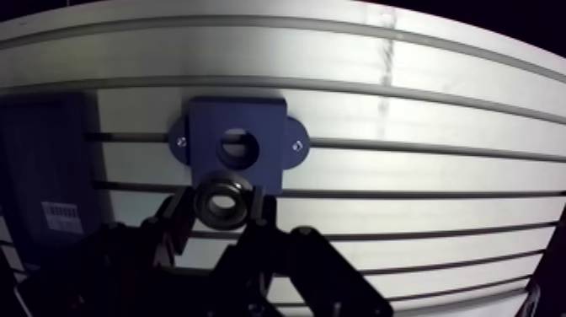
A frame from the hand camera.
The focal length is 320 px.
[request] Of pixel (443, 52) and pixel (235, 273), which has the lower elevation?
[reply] pixel (443, 52)
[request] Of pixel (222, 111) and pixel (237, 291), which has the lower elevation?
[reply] pixel (222, 111)
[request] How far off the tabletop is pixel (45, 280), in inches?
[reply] ~8 inches
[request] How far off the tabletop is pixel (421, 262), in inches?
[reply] ~0 inches
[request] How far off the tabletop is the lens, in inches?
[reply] ~10 inches
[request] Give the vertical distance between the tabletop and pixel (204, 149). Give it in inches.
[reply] ~1 inch
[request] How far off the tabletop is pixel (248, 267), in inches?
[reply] ~7 inches
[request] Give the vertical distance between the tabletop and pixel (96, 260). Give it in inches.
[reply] ~7 inches
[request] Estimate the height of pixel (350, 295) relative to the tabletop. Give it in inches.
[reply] ~8 inches
